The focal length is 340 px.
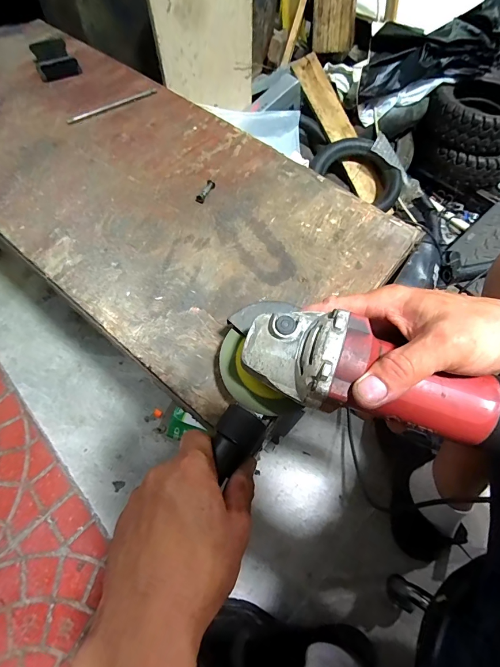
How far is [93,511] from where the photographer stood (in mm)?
593

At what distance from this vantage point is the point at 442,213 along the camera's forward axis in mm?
955

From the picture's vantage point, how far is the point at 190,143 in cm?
48.5

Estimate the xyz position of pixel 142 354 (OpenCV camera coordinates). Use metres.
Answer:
(-0.108, 0.021, 0.339)

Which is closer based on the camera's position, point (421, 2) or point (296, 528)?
point (296, 528)

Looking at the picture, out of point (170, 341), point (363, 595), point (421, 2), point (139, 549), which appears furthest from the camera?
point (421, 2)

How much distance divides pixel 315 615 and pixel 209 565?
0.48 metres

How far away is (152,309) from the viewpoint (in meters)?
0.36

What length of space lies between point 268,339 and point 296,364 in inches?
1.18

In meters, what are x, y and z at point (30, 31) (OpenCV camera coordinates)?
(-0.403, -0.554, 0.619)

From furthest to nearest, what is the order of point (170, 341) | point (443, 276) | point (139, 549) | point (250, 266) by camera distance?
1. point (443, 276)
2. point (250, 266)
3. point (170, 341)
4. point (139, 549)

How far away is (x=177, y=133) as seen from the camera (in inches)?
19.55

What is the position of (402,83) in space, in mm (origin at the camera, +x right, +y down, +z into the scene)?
(360, -588, 795)

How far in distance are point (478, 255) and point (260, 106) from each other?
675 millimetres

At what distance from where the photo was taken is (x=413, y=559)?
57.3cm

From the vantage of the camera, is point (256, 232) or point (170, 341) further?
point (256, 232)

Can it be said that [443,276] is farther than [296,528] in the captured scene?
Yes

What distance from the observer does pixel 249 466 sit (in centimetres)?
28.3

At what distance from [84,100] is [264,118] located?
47.0 centimetres

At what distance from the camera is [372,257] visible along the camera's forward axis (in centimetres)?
40.0

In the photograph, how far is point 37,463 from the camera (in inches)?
24.73

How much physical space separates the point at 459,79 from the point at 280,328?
3.272ft

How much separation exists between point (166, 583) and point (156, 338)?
0.696ft
